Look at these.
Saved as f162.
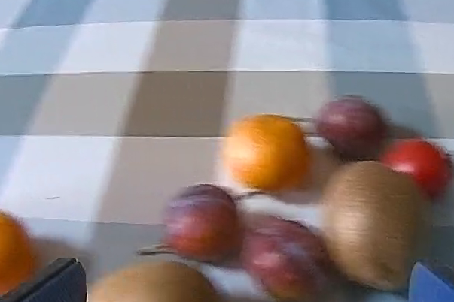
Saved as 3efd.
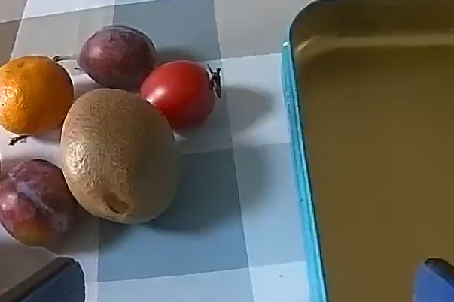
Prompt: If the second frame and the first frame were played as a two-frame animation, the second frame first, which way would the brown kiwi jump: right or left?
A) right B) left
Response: A) right

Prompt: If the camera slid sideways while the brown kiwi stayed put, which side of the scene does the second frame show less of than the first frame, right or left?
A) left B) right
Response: A) left

